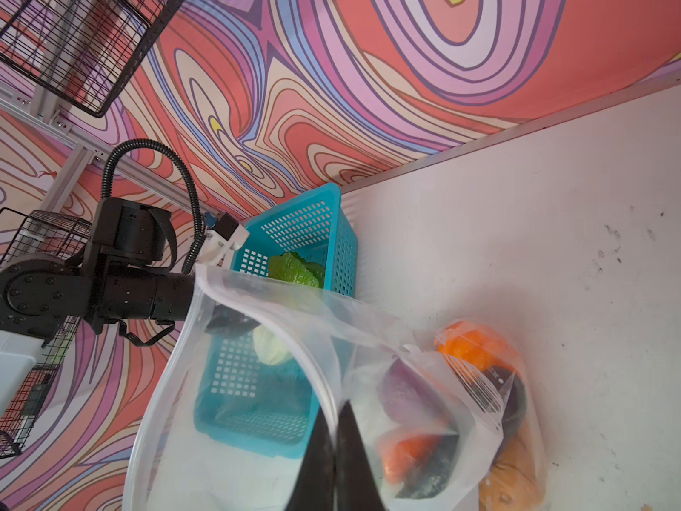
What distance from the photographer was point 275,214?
53.5 centimetres

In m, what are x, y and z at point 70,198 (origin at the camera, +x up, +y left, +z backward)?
(0.119, 0.597, -0.620)

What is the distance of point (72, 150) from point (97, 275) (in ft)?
1.752

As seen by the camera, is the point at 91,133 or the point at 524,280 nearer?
the point at 524,280

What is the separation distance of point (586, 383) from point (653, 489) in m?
0.074

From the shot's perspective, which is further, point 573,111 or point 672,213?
point 573,111

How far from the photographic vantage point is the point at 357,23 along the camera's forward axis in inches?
14.26

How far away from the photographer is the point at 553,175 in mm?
361

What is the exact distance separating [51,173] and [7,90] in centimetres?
15.2

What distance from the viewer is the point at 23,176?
0.569 m

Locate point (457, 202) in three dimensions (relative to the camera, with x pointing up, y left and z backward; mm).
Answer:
(74, -173, -429)

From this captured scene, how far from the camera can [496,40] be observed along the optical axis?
350 millimetres

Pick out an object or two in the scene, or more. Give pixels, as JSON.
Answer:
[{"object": "clear zip-top bag", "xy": [173, 398]}, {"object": "zipper", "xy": [231, 294]}, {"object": "purple onion", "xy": [403, 388]}]

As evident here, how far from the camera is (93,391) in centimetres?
62.1

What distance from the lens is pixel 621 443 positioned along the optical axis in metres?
0.246

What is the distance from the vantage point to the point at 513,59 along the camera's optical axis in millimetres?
363

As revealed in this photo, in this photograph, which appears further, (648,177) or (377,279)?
(377,279)

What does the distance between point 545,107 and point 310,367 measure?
49.1cm
